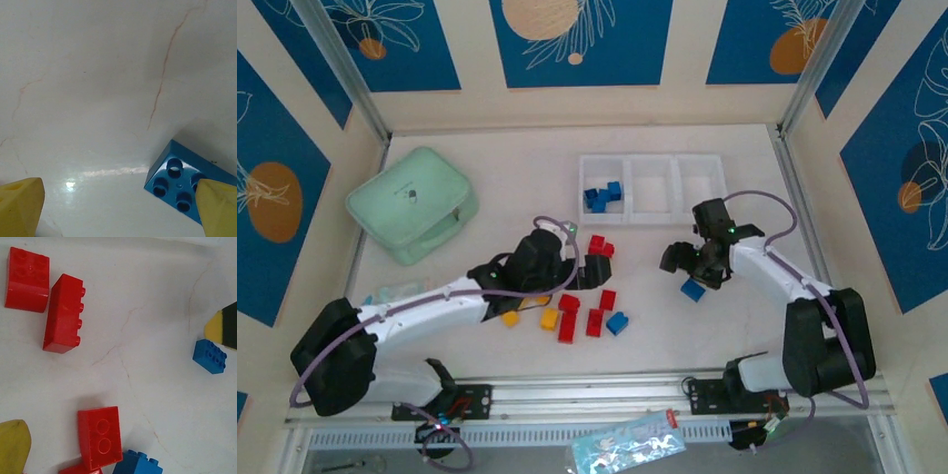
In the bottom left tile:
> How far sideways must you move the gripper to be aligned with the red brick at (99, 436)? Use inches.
Best guess: 1.5 inches left.
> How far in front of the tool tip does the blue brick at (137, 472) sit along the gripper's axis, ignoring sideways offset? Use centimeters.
Something like 6.4 centimeters.
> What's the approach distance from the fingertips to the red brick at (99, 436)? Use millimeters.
Approximately 74 millimeters.
